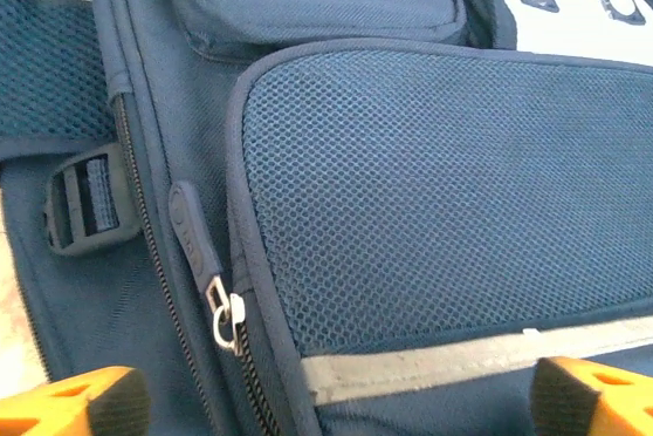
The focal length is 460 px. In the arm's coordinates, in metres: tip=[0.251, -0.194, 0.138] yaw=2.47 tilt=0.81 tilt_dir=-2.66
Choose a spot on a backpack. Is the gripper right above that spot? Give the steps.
Backpack: pixel (324, 182)
Going straight down, the gripper lands at: (335, 381)
Error right in the image ≈ 0.000 m
Error up in the image ≈ 0.045 m
Image right, in the arm's axes = (cos(yaw), sin(yaw)) = (cos(2.47), sin(2.47)) = (-0.783, 0.622)
Image up, in the arm's axes = (-sin(yaw), cos(yaw)) = (-0.622, -0.783)
Move = error right · image right + error up · image up = 0.000 · (-0.783, 0.622) + 0.045 · (-0.622, -0.783) = (-0.028, -0.035) m
Target = tip + move = (0.251, -0.194) + (-0.028, -0.035) = (0.223, -0.229) m
Length of the move = √((-0.028)² + (-0.035)²) = 0.045 m
Lined up (within 0.02 m)? 0.045 ≥ 0.02, so no
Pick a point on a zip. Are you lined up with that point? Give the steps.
Zip: pixel (199, 234)
Going straight down, the gripper lands at: (335, 381)
Error right in the image ≈ -0.027 m
Error up in the image ≈ 0.032 m
Image right, in the arm's axes = (cos(yaw), sin(yaw)) = (cos(2.47), sin(2.47)) = (-0.783, 0.622)
Image up, in the arm's axes = (-sin(yaw), cos(yaw)) = (-0.622, -0.783)
Move = error right · image right + error up · image up = -0.027 · (-0.783, 0.622) + 0.032 · (-0.622, -0.783) = (0.001, -0.042) m
Target = tip + move = (0.251, -0.194) + (0.001, -0.042) = (0.252, -0.236) m
Length of the move = √(0.001² + (-0.042)²) = 0.042 m
Lined up (within 0.02 m)? 0.042 ≥ 0.02, so no
